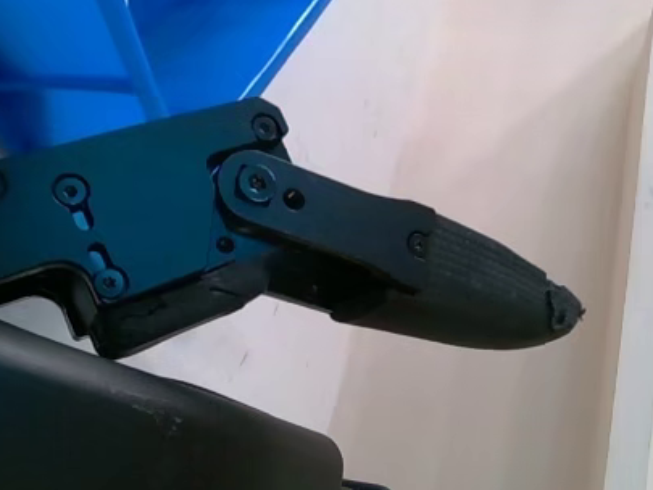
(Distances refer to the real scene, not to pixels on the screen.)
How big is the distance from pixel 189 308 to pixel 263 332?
13.88 inches

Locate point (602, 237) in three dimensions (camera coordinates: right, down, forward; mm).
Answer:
(290, -7, 680)

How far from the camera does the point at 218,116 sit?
0.089 meters

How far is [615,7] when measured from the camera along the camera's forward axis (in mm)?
725

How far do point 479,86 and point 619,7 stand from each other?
6.83 inches

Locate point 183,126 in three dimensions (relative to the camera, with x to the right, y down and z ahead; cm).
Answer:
(-1.9, -1.6, 8.6)

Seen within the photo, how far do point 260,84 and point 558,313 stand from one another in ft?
0.528

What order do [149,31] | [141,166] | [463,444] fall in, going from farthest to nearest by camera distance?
[463,444] > [149,31] > [141,166]

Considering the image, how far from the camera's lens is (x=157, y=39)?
0.268 m

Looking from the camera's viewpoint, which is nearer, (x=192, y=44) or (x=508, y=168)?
(x=192, y=44)

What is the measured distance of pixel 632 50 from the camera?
0.715 metres

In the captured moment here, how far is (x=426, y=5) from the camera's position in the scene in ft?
2.164

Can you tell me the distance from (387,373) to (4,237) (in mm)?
587

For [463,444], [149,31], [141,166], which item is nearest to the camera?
[141,166]

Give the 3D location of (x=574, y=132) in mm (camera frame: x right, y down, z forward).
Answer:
(271, -122, 710)

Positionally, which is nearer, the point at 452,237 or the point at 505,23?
the point at 452,237

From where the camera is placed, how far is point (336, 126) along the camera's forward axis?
48.7 centimetres

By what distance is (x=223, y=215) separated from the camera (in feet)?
0.278

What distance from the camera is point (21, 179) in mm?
75

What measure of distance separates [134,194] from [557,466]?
62.4 cm

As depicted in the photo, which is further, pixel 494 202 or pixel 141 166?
pixel 494 202

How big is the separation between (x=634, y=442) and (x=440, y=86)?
424mm

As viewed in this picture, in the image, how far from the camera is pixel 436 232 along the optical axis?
0.313 ft
